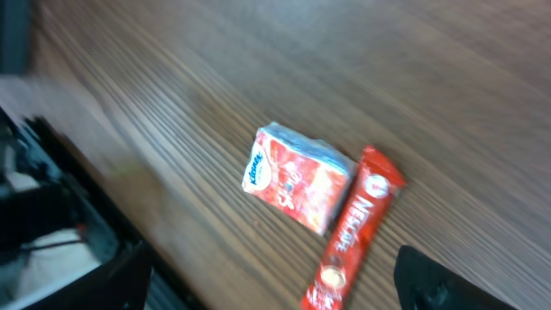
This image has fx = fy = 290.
From this vantage point, how far off is the spot at x=414, y=103? About 182mm from the camera.
Tell me how far into the scene the spot at x=543, y=290 sits, measured from the camera. About 170mm.
which of the spot at x=163, y=22 and the spot at x=511, y=169 does the camera see from farther away the spot at x=163, y=22
The spot at x=296, y=167 is how far from the camera? Depth: 199mm.
